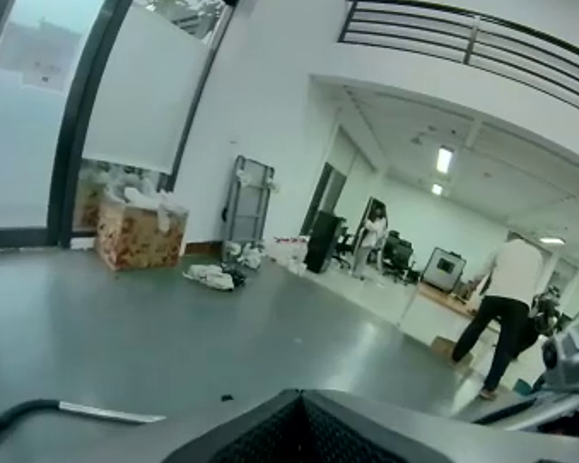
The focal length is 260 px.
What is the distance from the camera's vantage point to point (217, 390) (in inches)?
39.93

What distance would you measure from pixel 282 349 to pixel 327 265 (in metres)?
3.238

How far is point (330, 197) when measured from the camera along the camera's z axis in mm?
5560

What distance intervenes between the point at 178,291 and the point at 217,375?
82.2 centimetres

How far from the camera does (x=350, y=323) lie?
7.369 feet

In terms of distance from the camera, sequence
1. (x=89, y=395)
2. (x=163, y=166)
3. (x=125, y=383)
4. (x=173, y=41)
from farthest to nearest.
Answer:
(x=163, y=166), (x=173, y=41), (x=125, y=383), (x=89, y=395)

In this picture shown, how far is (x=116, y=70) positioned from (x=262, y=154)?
164.5cm

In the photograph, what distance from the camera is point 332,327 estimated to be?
2.049 m

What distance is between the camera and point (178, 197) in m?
2.320

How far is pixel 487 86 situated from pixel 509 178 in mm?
2537

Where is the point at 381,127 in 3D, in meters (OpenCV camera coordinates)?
(1.669, -1.943, 4.528)

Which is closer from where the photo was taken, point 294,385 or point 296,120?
point 294,385

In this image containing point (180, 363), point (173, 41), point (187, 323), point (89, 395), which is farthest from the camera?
point (173, 41)

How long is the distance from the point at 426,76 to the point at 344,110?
1.837 meters

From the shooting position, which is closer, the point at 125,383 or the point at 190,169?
the point at 125,383

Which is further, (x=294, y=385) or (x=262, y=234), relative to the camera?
(x=262, y=234)

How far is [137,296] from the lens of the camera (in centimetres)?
147.9

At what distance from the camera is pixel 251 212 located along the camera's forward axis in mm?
2884

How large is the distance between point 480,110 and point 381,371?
2.536 meters

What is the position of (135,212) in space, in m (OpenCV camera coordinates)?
(-1.068, -0.153, 1.669)

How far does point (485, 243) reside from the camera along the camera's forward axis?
5.727 meters

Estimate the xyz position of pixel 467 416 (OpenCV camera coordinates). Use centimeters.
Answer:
(123.8, 123.2, 128.7)

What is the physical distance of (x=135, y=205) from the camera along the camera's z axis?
1.661 m
